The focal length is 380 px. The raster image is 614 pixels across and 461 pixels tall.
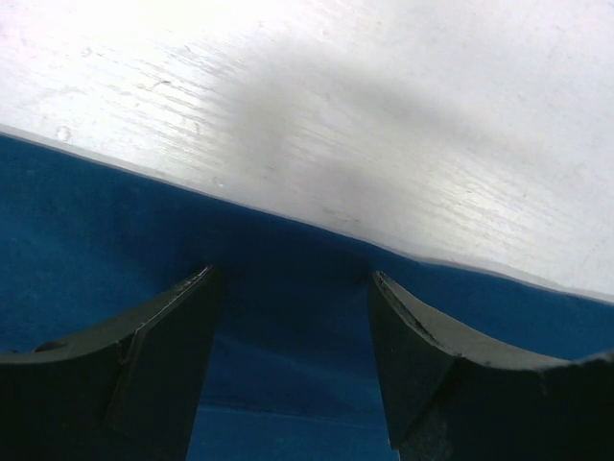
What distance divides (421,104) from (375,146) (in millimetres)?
24

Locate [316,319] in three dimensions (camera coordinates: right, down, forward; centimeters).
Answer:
(0.6, 3.8, 16.6)

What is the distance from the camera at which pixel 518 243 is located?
0.545 feet

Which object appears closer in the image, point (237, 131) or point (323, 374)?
point (237, 131)

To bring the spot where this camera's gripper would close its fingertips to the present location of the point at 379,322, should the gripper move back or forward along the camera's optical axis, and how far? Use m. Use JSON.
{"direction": "back", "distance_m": 0.024}

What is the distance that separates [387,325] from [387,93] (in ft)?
0.28

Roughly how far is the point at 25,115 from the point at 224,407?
14.6 cm

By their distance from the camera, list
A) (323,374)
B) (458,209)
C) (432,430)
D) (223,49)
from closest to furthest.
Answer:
(432,430)
(223,49)
(458,209)
(323,374)

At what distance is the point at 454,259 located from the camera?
165 millimetres

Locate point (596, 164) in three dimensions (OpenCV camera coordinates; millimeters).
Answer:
(128, -29, 160)

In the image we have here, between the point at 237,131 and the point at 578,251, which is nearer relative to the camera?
the point at 237,131

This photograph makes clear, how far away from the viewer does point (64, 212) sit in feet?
0.47

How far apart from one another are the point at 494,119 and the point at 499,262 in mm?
63

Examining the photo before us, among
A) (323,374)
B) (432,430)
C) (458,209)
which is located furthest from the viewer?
(323,374)

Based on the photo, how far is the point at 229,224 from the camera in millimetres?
150

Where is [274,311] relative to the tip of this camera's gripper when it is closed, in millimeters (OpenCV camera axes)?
(-7, 17, 13)

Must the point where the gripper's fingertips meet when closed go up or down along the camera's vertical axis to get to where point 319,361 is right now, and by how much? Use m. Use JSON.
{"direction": "down", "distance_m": 0.043}

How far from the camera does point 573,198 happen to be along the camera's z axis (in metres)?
0.16

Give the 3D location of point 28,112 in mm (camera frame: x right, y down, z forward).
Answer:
(-96, -42, 131)

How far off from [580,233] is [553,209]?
2.0cm

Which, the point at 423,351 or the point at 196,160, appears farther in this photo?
the point at 196,160

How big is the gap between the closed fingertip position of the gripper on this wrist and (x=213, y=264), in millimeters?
32

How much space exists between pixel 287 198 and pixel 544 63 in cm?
11.4

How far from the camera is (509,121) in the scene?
150 mm

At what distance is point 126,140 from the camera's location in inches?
5.40

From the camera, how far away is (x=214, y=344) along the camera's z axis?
16.6 cm

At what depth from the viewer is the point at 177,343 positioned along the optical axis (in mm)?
104
